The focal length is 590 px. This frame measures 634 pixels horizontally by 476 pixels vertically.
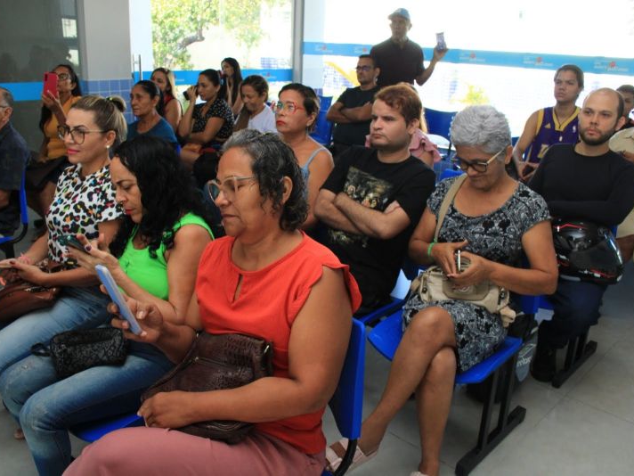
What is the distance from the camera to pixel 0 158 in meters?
3.35

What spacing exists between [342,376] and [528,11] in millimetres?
6239

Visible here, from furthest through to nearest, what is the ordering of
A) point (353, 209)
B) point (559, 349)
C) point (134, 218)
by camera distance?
point (559, 349), point (353, 209), point (134, 218)

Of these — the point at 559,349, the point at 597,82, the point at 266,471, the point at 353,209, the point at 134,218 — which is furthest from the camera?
the point at 597,82

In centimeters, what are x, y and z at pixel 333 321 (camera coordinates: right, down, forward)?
(4, 21, 148)

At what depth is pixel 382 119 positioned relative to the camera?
8.45 feet

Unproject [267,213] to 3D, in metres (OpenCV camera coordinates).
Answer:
(-0.13, -0.07, 1.60)

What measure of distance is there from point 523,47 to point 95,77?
4.74 m

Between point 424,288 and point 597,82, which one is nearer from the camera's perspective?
point 424,288

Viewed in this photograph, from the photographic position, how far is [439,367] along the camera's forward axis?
2116 millimetres

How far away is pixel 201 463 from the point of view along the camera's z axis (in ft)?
4.59

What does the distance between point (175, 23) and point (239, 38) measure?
1.16 meters

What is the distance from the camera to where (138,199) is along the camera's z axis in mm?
2062

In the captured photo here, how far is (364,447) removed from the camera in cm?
218

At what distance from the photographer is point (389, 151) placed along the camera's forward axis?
2.63 metres

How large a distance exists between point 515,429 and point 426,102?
19.0 feet

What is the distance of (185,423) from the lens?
4.76ft

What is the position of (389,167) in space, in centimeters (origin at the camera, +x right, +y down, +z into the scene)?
(32, -31, 262)

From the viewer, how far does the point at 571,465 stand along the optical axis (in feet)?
7.83

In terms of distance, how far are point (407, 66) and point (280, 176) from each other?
14.9 ft

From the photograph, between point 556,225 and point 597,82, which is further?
point 597,82

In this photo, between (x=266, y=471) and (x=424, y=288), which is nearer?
(x=266, y=471)

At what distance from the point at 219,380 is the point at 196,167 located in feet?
11.5
